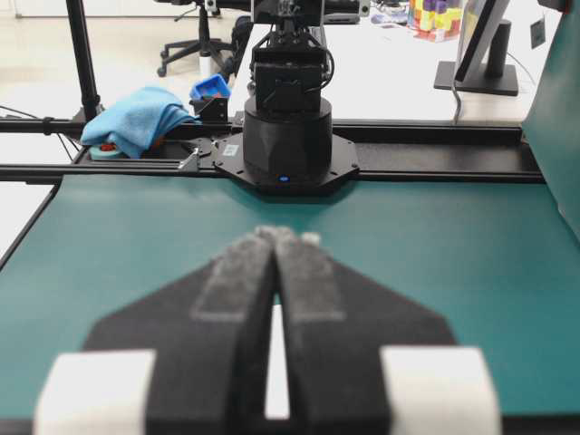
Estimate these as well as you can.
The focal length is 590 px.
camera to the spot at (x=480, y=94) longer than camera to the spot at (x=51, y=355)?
yes
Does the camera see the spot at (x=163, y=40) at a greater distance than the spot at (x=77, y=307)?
yes
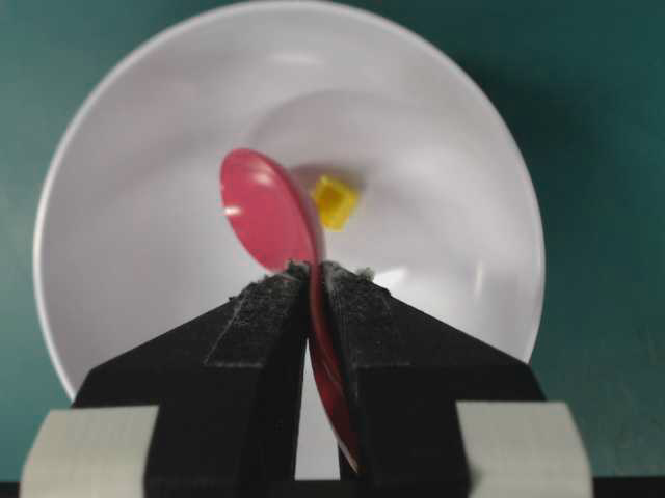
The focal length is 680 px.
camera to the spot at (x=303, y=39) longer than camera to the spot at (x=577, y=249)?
no
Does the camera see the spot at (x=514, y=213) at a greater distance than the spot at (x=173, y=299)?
no
